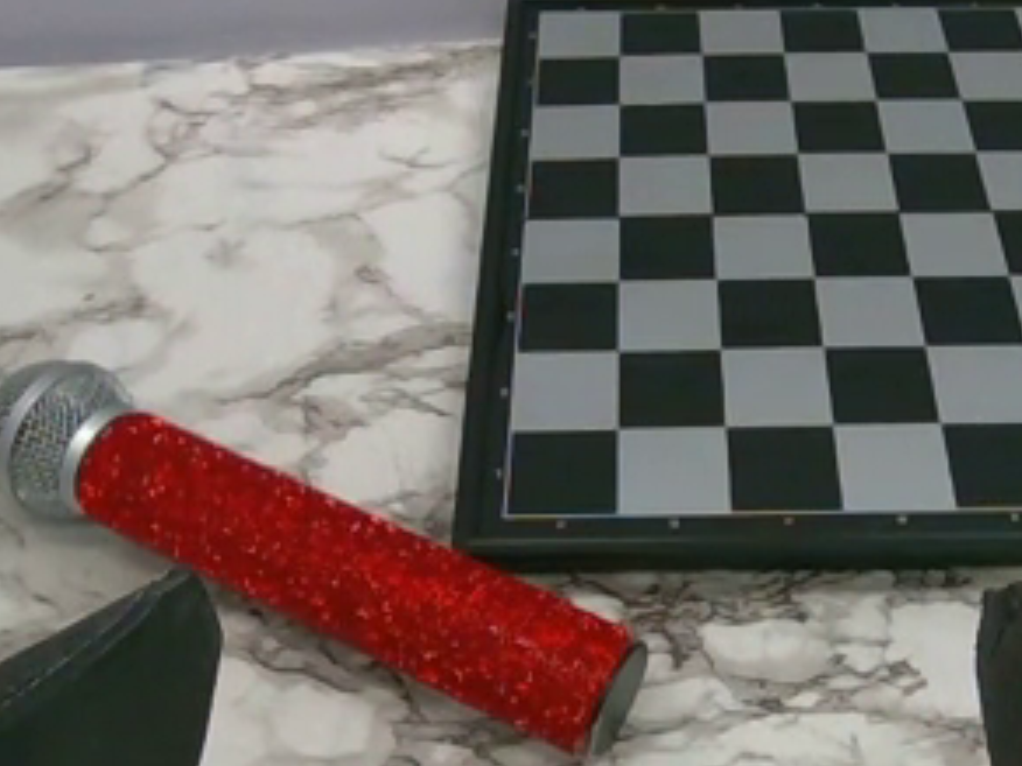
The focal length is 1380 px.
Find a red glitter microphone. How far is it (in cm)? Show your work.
Location: (68, 445)
Endpoints: (282, 611), (333, 497)
Apparent span = √((333 − 282)² + (611 − 497)²) = 125 px
Actual span ≈ 3.7 cm
Distance = focal length × actual span / apparent span = 1380 × 3.7 / 125 = 40.8 cm
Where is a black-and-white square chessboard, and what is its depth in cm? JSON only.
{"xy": [869, 274], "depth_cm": 50.2}
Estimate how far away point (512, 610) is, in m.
0.389
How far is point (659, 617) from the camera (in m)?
0.432
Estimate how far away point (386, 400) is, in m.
0.493
